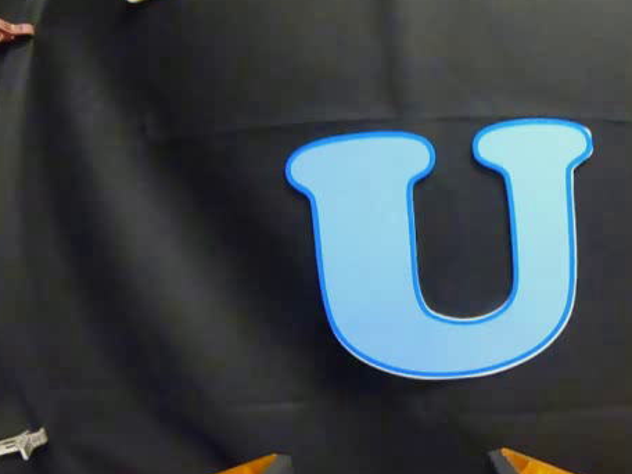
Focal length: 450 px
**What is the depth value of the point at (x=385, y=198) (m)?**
0.448m

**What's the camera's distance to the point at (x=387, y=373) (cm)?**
45.8cm

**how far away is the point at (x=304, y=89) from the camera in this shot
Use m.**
0.464m

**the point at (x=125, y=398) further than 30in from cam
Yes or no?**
no

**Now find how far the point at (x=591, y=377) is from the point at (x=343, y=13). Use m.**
0.546m

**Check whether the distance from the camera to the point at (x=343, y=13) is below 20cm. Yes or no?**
no

